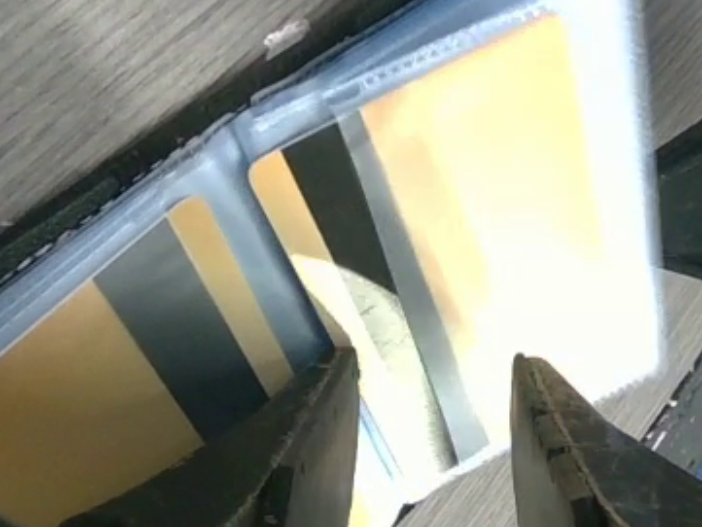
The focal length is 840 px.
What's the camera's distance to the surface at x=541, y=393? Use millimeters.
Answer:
approximately 114 millimeters
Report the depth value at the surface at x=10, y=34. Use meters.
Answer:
approximately 0.101 meters
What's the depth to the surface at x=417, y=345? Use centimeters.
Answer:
approximately 15.3 centimeters
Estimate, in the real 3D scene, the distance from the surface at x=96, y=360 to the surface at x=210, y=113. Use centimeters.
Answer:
approximately 3.7 centimeters
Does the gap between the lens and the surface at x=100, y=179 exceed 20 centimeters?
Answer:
no
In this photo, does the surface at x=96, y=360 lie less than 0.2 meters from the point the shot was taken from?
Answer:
yes
